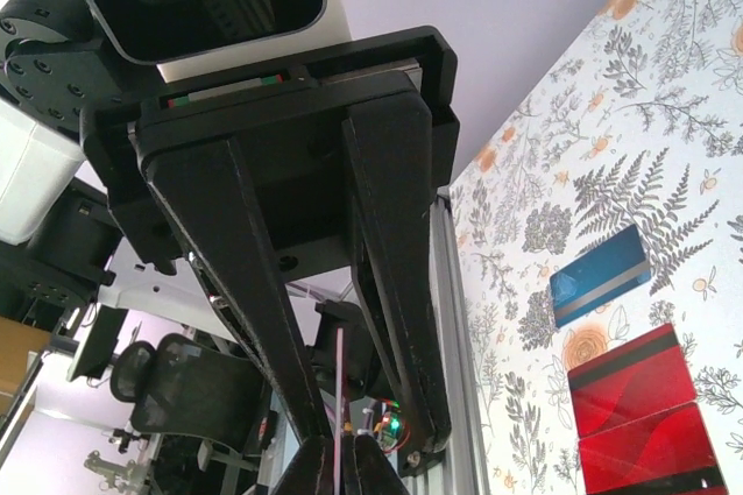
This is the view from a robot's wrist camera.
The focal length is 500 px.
The real-world length of the teal credit card at [610, 268] comes to approximately 0.08 m.
The photo places the teal credit card at [610, 268] at a depth of 0.38 m.
Looking through the camera, the red credit card at [651, 471] is about 0.29 m away.
From the red credit card at [651, 471] to the teal credit card at [610, 268] it is 0.15 m.
